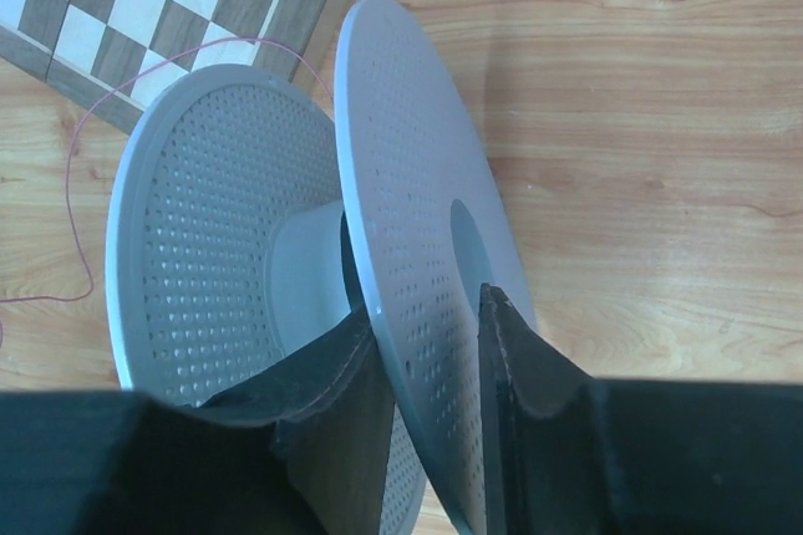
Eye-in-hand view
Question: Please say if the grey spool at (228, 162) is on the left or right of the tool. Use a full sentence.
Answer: The lateral correction needed for the grey spool at (228, 162) is to the left.

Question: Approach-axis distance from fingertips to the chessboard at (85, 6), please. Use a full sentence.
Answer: The approach-axis offset between the TCP and the chessboard is 21.2 cm.

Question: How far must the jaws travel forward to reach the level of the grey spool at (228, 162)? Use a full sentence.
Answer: To be level with the grey spool at (228, 162), the gripper must still advance 4.1 cm.

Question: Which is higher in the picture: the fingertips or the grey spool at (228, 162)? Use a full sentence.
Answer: In the picture, the grey spool at (228, 162) appears higher than the fingertips.

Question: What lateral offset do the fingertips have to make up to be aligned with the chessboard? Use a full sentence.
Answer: Relative to the jaws, the side-to-side position of the chessboard is 20.7 cm left.

